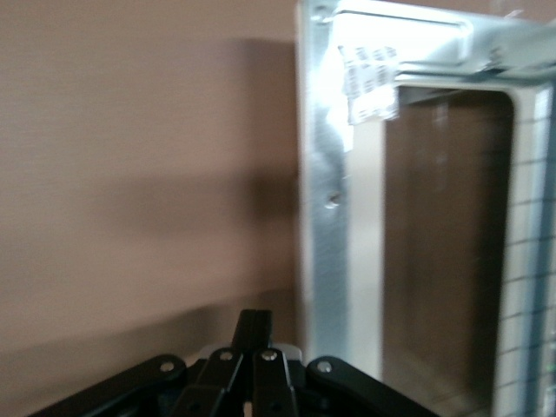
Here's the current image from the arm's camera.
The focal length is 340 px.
Please report the distance between the lens and point (29, 126). In cm, please. Just the number. Answer: 14
I want to know how far point (51, 335) is from the camera. In cm, please. Just the number. Answer: 15
From the camera's viewpoint, is point (256, 40) closer in than point (88, 51)? Answer: Nope.
Camera distance of point (182, 158) (cm)? Just the number. Answer: 16
Tell me how far into the scene point (368, 308) sits, measured from the camera. In cm, please. Just the number. Answer: 17
